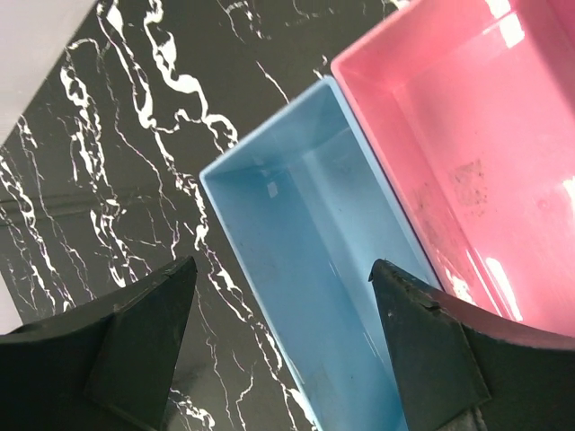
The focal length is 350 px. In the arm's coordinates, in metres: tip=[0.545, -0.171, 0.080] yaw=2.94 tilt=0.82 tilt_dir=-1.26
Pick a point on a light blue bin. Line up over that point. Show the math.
Light blue bin: at (304, 201)
Going straight down, the gripper lands at: (334, 236)
Offset right in the picture ~ -0.019 m
Offset up in the picture ~ 0.019 m
Picture right, in the arm's axes = (cos(yaw), sin(yaw)) = (cos(2.94), sin(2.94)) = (-0.980, 0.200)
Picture up, in the arm's axes = (-sin(yaw), cos(yaw)) = (-0.200, -0.980)
Move = offset right * picture right + offset up * picture up = -0.019 * (-0.980, 0.200) + 0.019 * (-0.200, -0.980) = (0.015, -0.022) m
New position = tip + move = (0.545, -0.171) + (0.015, -0.022) = (0.560, -0.193) m
Length of the move = sqrt(0.015**2 + (-0.022)**2) = 0.027 m
Lined up to begin with (within 0.02 m)? 0.027 >= 0.02, so no
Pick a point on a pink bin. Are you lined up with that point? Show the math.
Pink bin: at (458, 87)
Going straight down, the gripper lands at: (334, 236)
Offset right in the picture ~ 0.059 m
Offset up in the picture ~ 0.077 m
Picture right, in the arm's axes = (cos(yaw), sin(yaw)) = (cos(2.94), sin(2.94)) = (-0.980, 0.200)
Picture up, in the arm's axes = (-sin(yaw), cos(yaw)) = (-0.200, -0.980)
Move = offset right * picture right + offset up * picture up = 0.059 * (-0.980, 0.200) + 0.077 * (-0.200, -0.980) = (-0.073, -0.064) m
New position = tip + move = (0.545, -0.171) + (-0.073, -0.064) = (0.472, -0.235) m
Length of the move = sqrt((-0.073)**2 + (-0.064)**2) = 0.097 m
Lined up (within 0.02 m)? 0.097 >= 0.02, so no
